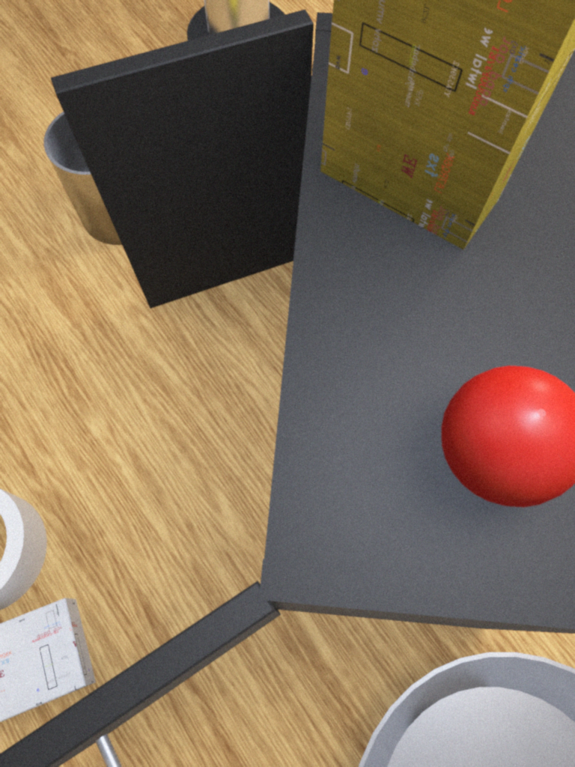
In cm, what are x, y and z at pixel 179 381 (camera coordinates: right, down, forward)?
(-10.4, -0.2, 55.8)

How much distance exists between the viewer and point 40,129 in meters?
0.677

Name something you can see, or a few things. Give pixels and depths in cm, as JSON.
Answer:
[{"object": "ball", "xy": [512, 436], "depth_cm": 21.0}]

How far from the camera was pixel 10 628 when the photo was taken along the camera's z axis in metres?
0.452

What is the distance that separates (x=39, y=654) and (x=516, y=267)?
43.3 cm

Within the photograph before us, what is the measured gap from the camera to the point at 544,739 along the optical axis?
44.4 cm

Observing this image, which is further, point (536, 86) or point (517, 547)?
point (517, 547)

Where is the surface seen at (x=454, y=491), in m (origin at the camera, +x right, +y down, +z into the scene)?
(0.073, 0.048, 0.256)

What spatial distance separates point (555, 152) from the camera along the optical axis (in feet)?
1.076

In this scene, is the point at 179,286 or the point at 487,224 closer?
the point at 487,224

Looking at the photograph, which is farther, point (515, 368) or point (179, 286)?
point (179, 286)

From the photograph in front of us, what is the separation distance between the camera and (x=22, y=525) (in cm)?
46.0

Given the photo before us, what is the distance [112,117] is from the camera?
0.374 meters

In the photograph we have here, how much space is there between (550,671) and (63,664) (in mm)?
366

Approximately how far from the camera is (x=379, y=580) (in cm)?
24.2

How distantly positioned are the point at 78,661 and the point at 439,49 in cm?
46.0

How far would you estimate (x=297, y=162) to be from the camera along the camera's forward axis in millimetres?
476

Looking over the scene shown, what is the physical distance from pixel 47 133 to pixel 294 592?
1.601 feet
